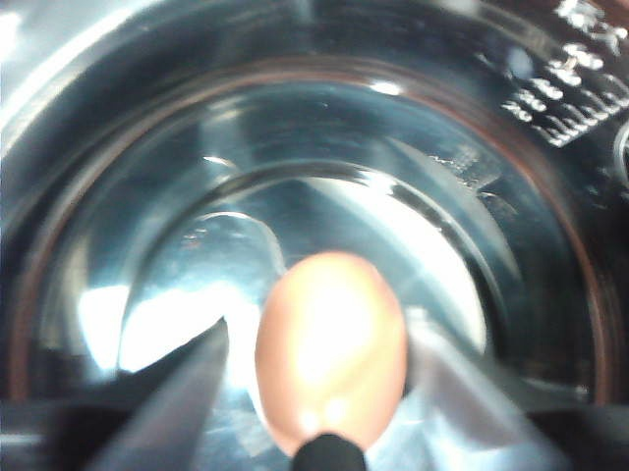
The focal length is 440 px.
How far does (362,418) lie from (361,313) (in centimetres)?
2.3

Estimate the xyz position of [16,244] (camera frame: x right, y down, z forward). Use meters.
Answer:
(-0.092, 0.003, 0.133)

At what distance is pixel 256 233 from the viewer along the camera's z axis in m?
0.174

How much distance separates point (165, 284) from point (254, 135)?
2.59 inches

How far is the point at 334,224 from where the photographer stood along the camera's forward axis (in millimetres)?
174

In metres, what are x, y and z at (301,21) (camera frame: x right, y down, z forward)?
(-0.006, -0.059, 0.122)

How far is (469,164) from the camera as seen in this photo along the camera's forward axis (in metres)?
0.153

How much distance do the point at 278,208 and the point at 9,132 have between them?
89mm

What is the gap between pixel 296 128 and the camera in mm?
161

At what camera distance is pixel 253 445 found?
16.2 cm

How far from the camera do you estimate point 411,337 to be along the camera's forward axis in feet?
0.367

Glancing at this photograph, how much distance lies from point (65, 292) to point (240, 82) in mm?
93

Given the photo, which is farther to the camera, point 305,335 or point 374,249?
point 374,249

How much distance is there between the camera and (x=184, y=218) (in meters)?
0.172

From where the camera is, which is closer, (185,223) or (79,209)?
(79,209)

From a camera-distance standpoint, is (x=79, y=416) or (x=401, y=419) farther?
(x=401, y=419)

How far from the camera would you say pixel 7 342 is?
0.138 m

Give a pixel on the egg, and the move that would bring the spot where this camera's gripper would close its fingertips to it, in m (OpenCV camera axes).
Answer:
(329,348), offset (0.002, 0.000, -0.034)
